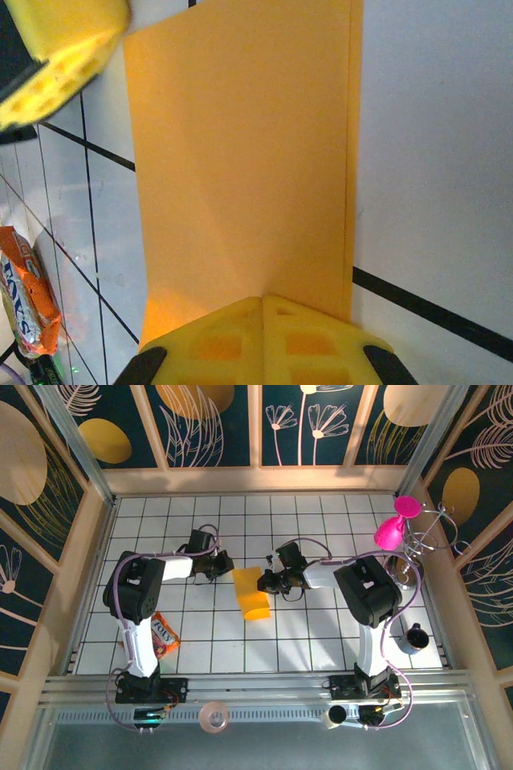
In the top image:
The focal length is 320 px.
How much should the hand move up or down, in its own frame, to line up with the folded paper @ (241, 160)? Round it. Shift 0.04m up to line up.
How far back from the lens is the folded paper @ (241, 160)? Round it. I'd say 0.09m.
